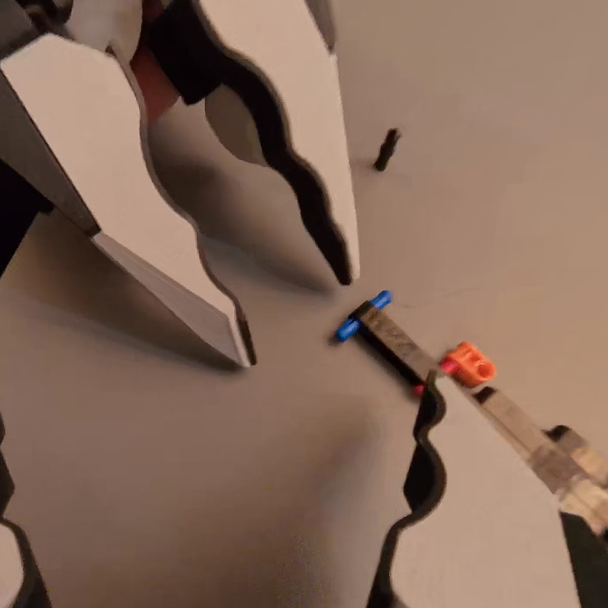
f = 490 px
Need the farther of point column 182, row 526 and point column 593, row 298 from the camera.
point column 593, row 298
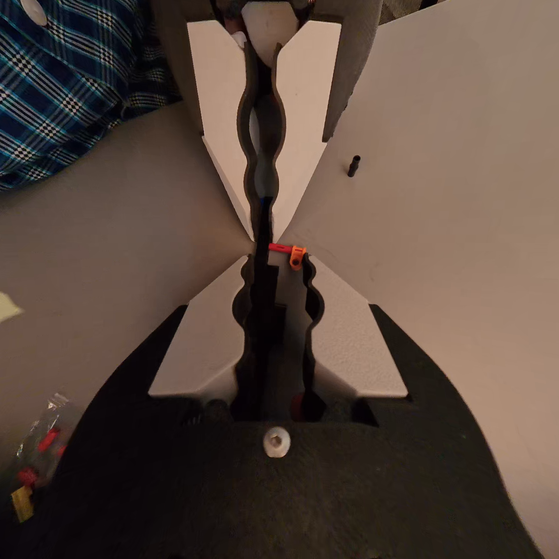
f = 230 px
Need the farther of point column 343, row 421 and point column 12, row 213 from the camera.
point column 12, row 213
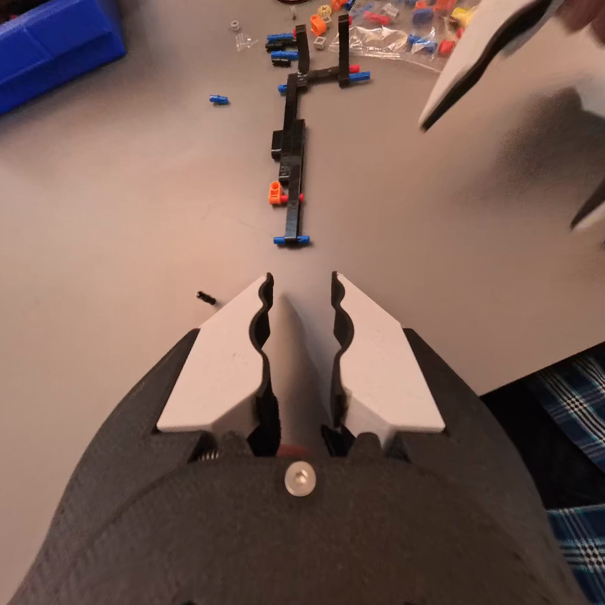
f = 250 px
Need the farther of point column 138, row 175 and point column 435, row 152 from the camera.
point column 138, row 175
